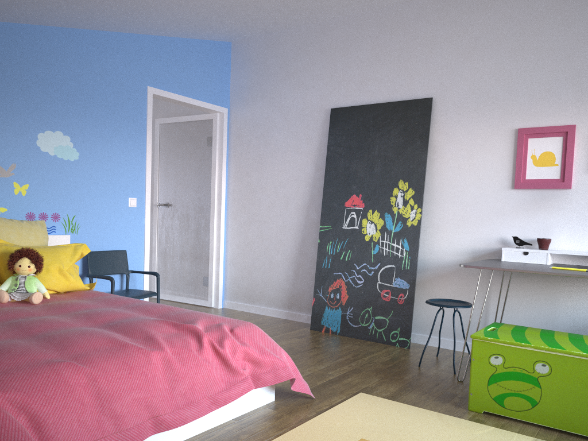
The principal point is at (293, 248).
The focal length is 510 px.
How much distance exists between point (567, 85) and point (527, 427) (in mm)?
2380

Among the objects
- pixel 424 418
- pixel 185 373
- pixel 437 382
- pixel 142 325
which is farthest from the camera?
pixel 437 382

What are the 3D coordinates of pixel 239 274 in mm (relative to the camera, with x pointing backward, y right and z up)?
(-5392, -581, -279)

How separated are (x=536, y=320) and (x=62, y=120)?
152 inches

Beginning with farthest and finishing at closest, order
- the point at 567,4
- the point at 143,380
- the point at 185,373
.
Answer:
the point at 567,4
the point at 185,373
the point at 143,380

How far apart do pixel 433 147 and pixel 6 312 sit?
10.6ft

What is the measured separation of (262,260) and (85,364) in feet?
10.8

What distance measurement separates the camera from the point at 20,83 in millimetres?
3656

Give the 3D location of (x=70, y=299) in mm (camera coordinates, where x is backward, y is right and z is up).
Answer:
(-3101, -1364, -311)

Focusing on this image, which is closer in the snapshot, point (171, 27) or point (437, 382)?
point (437, 382)

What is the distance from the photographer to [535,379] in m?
2.56

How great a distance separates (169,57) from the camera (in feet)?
15.5

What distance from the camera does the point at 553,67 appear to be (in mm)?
3595

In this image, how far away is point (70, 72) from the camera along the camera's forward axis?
395 centimetres

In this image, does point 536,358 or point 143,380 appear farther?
point 536,358

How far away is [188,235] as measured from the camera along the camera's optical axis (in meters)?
5.63

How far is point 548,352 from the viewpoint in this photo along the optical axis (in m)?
2.52

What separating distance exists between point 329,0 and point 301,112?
116cm

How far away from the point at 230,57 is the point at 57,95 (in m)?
2.05

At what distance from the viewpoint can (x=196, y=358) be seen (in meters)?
2.28

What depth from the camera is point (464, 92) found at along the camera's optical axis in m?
3.96

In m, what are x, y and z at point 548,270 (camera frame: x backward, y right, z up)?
(-3.01, 1.51, -0.13)

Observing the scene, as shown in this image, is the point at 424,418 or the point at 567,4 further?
the point at 567,4
